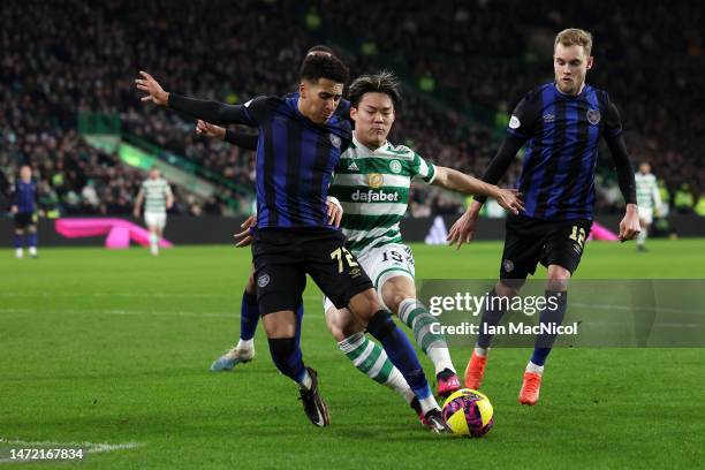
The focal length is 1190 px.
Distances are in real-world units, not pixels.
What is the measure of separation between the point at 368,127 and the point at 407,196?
55cm

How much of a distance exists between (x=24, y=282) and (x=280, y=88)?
891 inches

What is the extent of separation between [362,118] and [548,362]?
3234 mm

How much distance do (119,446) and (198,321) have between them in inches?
267

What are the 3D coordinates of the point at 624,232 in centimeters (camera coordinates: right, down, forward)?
(177, -2, 774)

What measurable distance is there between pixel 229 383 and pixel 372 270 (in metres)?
1.68

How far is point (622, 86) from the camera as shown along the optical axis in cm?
4850

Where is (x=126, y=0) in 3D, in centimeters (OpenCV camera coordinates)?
(-752, -778, 3959)

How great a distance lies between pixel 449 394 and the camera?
21.2 feet

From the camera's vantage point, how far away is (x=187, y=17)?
4059 cm

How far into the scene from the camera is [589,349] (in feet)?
33.9

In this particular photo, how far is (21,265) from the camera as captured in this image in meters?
23.1

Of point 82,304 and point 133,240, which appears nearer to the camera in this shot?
point 82,304

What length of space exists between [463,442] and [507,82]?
42519 mm

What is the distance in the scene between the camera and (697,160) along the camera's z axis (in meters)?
44.2

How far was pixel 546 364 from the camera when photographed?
9281 millimetres

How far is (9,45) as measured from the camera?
35000mm

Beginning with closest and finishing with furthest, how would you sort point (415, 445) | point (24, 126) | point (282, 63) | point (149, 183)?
point (415, 445) < point (149, 183) < point (24, 126) < point (282, 63)

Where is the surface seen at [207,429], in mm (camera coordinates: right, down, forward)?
(-764, 1026, 6305)

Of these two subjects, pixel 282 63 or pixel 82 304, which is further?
pixel 282 63

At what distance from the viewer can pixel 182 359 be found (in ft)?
31.3

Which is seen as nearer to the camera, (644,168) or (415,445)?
(415,445)

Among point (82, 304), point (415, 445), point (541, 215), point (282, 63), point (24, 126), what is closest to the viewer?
point (415, 445)
